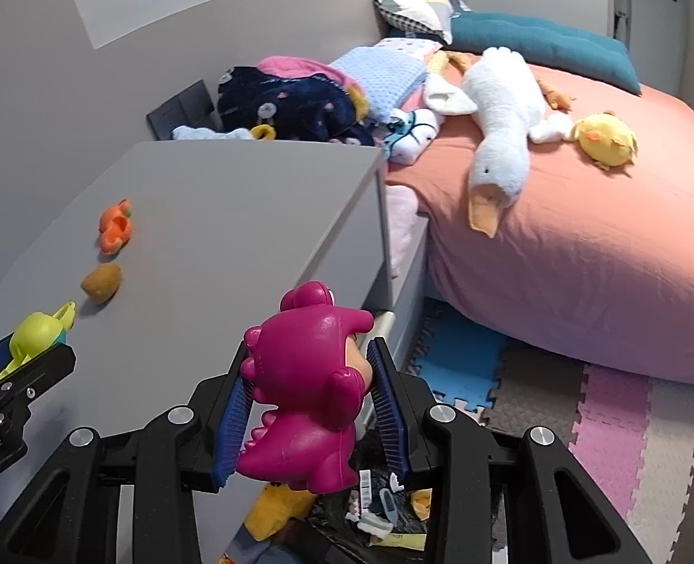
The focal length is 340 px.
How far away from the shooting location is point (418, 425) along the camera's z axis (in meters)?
0.078

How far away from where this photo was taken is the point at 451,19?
4.413ft

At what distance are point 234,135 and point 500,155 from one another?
0.541m

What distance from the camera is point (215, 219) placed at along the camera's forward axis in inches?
13.05

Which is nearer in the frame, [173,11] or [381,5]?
[173,11]

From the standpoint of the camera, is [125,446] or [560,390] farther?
[560,390]

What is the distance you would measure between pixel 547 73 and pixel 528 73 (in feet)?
1.850

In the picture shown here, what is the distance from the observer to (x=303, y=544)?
67.6cm

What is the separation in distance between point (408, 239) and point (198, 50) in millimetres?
629

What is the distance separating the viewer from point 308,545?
67.5 cm

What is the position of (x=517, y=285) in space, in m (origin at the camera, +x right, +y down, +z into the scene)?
(0.418, 0.012, 0.765)

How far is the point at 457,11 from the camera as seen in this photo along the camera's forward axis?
139.6 centimetres

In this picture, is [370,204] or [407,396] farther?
[370,204]

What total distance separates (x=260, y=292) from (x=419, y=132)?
710 millimetres

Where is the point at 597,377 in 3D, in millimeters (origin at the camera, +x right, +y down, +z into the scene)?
(787, 305, 824)

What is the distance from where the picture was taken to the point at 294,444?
0.093 m

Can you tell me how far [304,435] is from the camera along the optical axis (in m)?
0.095
